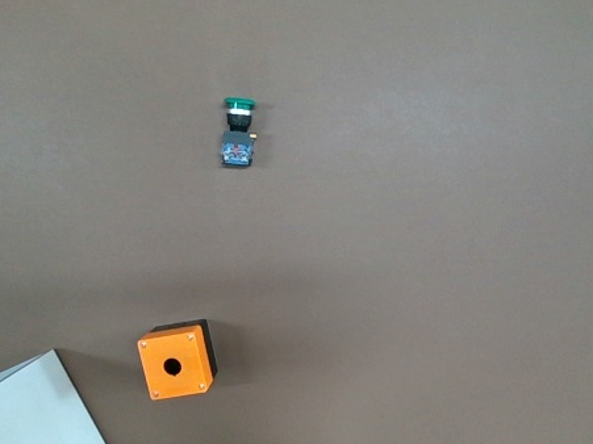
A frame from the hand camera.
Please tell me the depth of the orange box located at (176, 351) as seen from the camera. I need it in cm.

Estimated at 61.3 centimeters.

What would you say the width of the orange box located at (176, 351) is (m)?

0.085 meters or so.

